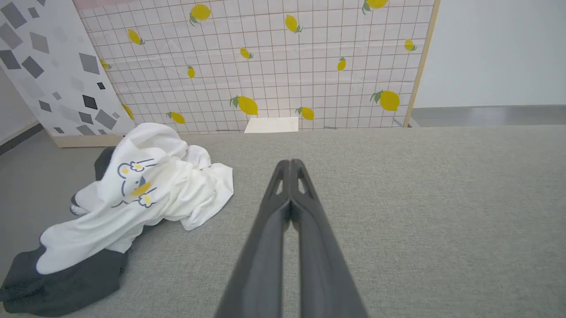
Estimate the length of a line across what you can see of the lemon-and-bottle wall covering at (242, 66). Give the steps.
Real size ≈ 124.9 cm
Edge pixels: (104, 66), (418, 66)
Size in the image = 418 − 104 = 314 px
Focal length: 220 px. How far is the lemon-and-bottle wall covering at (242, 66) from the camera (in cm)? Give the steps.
Distance = focal length × real size ÷ size in the image = 220 × 124.9 ÷ 314 = 87.5 cm
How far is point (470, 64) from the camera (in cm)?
93.7
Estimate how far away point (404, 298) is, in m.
0.180
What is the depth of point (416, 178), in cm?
29.2
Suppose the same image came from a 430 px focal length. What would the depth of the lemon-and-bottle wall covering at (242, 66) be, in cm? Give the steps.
Distance = focal length × real size ÷ size in the image = 430 × 124.9 ÷ 314 = 171.0 cm
